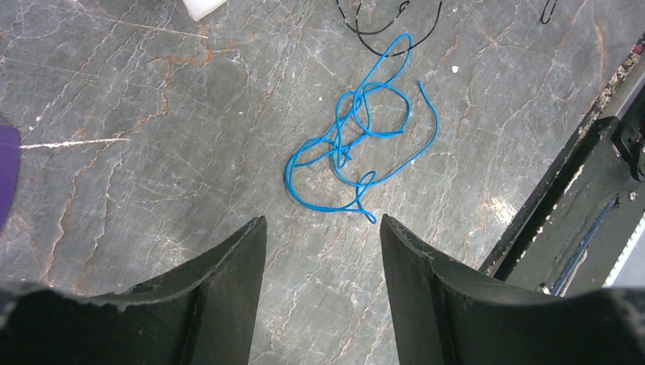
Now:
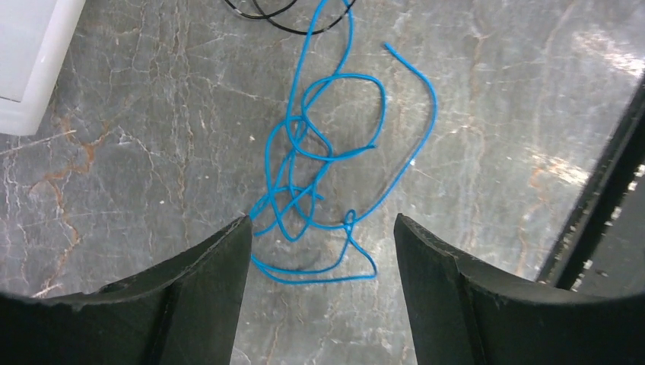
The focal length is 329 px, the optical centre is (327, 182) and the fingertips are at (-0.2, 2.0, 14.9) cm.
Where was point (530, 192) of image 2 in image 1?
[477, 216]
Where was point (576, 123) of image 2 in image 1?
[510, 182]
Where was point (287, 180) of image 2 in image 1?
[335, 135]
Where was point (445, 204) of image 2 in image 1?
[424, 201]
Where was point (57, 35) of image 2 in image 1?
out of view
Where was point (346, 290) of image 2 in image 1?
[341, 238]
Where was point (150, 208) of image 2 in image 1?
[230, 113]
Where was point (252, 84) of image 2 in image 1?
[334, 66]
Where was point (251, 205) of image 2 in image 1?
[301, 143]
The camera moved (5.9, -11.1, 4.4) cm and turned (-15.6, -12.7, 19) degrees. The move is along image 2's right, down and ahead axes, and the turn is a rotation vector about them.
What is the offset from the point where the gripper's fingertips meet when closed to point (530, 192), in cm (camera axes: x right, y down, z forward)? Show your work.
In image 1: (477, 216)
Lens distortion: small
Corrected for the turn = (477, 216) rotated by (15.6, 12.7, -19) degrees = (570, 51)
Shift in y = 51 - 192 = -141 px
Pixels from centre = 51 - 182 = -131 px
Depth = (focal length * move down - pixels from centre * move ahead) / shift = (329 * (-11.1) - (-131) * 4.4) / (-141) = (-3651.9 - (-576.4)) / (-141) = -3075.5 / (-141) = 21.8 cm
Right of the camera ≈ 13.6 cm
Down from the camera ≈ 0.7 cm
From the fingertips = (right, down, depth) - fingertips = (13.6, 0.7, 21.8) - (-0.2, 2.0, 14.9) = (13.8, -1.3, 6.9) cm
Would closing now pinch that exact spot? no
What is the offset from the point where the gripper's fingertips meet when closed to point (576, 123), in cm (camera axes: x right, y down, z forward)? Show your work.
In image 1: (510, 182)
Lens distortion: small
Corrected for the turn = (510, 182) rotated by (15.6, 12.7, -19) degrees = (609, -8)
Shift in y = -8 - 123 = -131 px
Pixels from centre = -8 - 182 = -190 px
Depth = (focal length * move down - pixels from centre * move ahead) / shift = (329 * (-11.1) - (-190) * 4.4) / (-131) = (-3651.9 - (-836)) / (-131) = -2815.9 / (-131) = 21.5 cm
Right of the camera ≈ 16.5 cm
Down from the camera ≈ -3.9 cm
From the fingertips = (right, down, depth) - fingertips = (16.5, -3.9, 21.5) - (-0.2, 2.0, 14.9) = (16.7, -5.9, 6.6) cm
Would closing now pinch that exact spot? no
